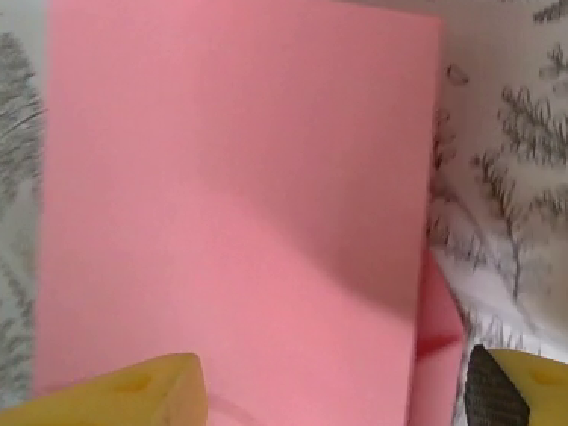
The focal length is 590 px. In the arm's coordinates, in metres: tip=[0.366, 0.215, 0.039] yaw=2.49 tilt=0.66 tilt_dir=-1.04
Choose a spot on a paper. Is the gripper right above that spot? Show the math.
Paper: pixel (240, 129)
Going straight down, the gripper lands at: (416, 314)
Offset right in the image ≈ -0.043 m
Offset up in the image ≈ 0.032 m
Image right, in the arm's axes = (cos(yaw), sin(yaw)) = (cos(2.49), sin(2.49)) = (-0.795, 0.606)
Image up, in the arm's axes = (-sin(yaw), cos(yaw)) = (-0.606, -0.795)
Move = offset right × image right + offset up × image up = -0.043 × (-0.795, 0.606) + 0.032 × (-0.606, -0.795) = (0.015, -0.051) m
Target = tip + move = (0.366, 0.215) + (0.015, -0.051) = (0.381, 0.164) m
Distance to move = √(0.015² + (-0.051)²) = 0.053 m
Lined up (within 0.02 m)? 0.053 ≥ 0.02, so no
